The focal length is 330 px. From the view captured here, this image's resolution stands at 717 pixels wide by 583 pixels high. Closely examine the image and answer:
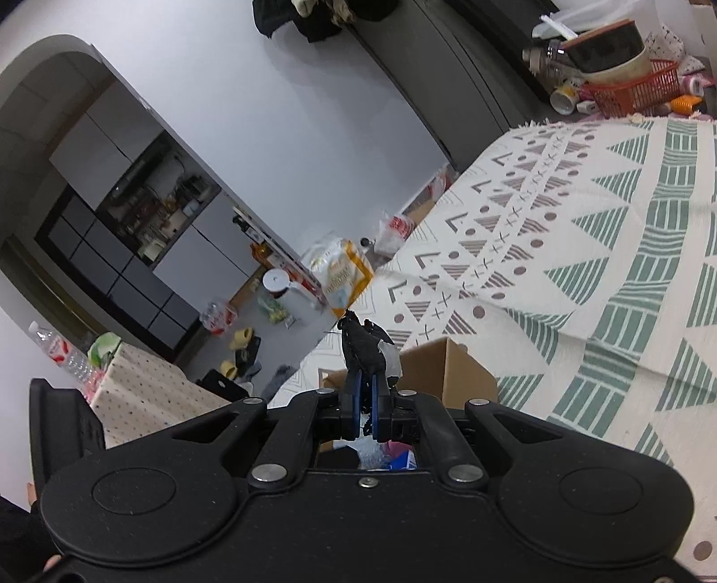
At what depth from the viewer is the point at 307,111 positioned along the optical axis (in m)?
1.238

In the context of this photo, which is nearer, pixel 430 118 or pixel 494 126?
pixel 494 126

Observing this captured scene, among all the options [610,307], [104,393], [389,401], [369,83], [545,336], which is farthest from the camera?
[369,83]

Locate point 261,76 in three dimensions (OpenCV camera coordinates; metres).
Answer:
(-0.436, -0.896, 1.105)

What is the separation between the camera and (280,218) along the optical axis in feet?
4.329

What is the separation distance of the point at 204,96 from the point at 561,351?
4.604ft

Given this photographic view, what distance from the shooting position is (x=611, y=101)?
0.371m

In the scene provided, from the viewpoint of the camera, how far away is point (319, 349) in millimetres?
530

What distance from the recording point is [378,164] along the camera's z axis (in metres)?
1.442

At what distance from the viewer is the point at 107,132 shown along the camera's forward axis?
1725mm

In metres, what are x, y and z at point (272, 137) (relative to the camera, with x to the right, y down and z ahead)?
(-0.388, -0.642, 1.209)

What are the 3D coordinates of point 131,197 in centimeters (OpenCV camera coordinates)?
(-199.6, -83.0, 221.7)

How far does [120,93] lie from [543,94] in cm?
276.0

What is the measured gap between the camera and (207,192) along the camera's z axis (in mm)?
2233

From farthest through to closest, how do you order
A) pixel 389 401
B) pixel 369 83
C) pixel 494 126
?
1. pixel 369 83
2. pixel 494 126
3. pixel 389 401

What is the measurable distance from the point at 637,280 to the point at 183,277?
2.581 meters

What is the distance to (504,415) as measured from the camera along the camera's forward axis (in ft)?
0.266

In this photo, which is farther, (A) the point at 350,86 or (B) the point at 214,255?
(B) the point at 214,255

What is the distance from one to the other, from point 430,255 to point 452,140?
1228mm

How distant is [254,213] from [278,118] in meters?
0.408

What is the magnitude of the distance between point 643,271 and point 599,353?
0.343ft

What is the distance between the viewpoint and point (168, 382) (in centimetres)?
70.2

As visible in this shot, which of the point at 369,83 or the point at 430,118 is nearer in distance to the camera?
the point at 369,83
